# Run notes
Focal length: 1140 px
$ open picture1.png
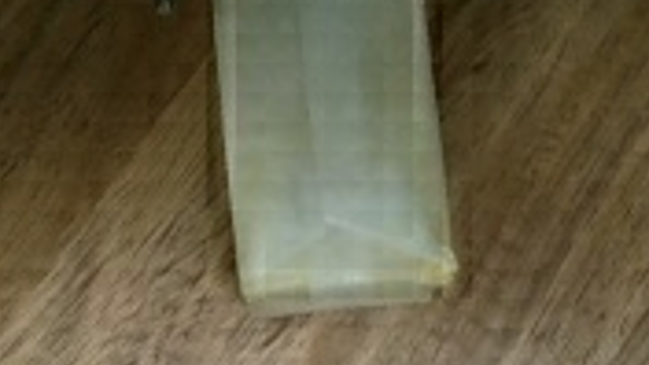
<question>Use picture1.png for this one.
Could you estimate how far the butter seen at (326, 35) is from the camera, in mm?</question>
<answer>Approximately 187 millimetres.</answer>
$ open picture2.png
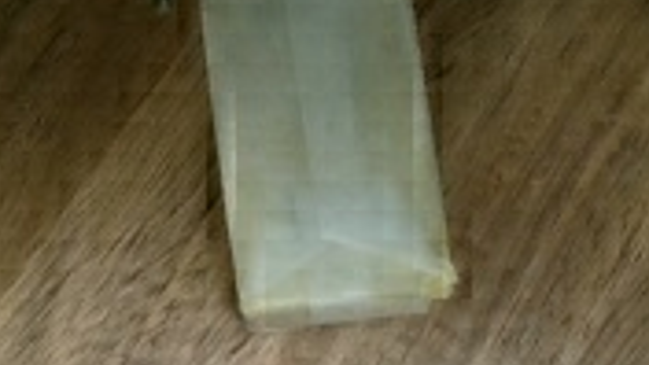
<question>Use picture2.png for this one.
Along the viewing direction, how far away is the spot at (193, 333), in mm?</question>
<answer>Approximately 195 millimetres.</answer>
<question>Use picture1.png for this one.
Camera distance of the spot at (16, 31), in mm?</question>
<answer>Approximately 204 millimetres.</answer>
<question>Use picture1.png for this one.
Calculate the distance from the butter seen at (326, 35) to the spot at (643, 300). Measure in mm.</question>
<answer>Approximately 71 millimetres.</answer>
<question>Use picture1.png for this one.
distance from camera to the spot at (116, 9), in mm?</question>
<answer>Approximately 206 millimetres.</answer>
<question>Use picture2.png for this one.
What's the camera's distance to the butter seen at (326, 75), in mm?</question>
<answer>Approximately 184 millimetres.</answer>
